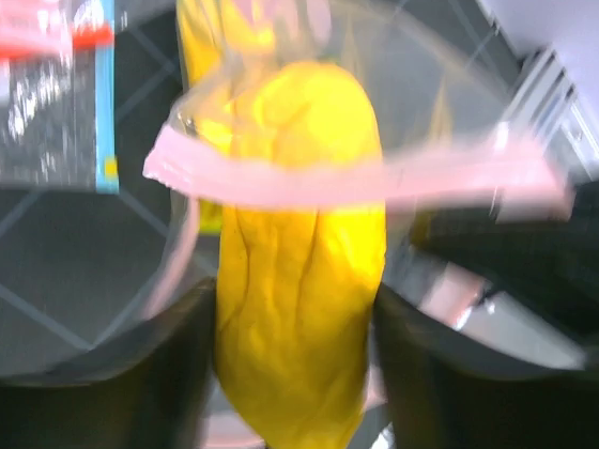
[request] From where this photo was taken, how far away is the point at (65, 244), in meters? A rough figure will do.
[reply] 0.32
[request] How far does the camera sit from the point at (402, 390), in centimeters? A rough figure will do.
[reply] 9
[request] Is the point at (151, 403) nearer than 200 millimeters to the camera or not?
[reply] Yes
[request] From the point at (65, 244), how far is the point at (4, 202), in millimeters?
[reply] 49
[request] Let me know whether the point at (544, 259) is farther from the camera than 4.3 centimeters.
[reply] Yes
